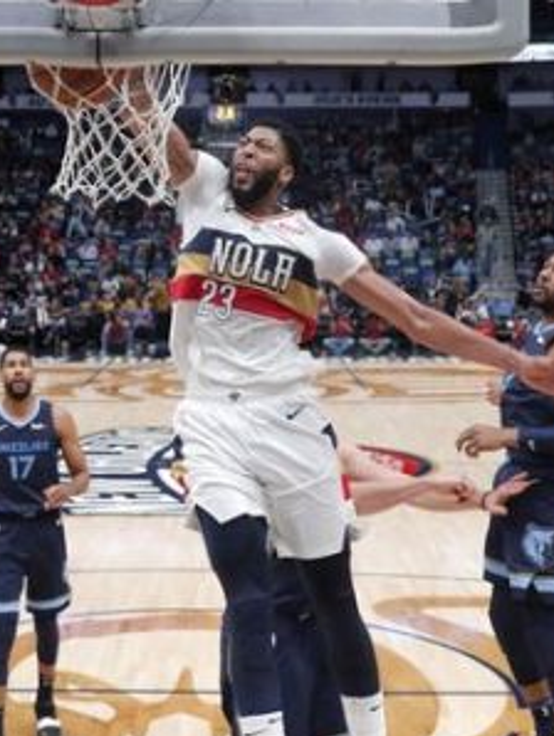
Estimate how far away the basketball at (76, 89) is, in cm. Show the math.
Edges: (26, 72), (125, 78)
Physical size ≈ 32.6 cm
Apparent size = √((125 - 26)² + (78 - 72)²) = 99 px
Focal length ≈ 1270 px
Distance from the camera = focal length × physical size / apparent size = 1270 × 32.6 / 99 = 418.2 cm
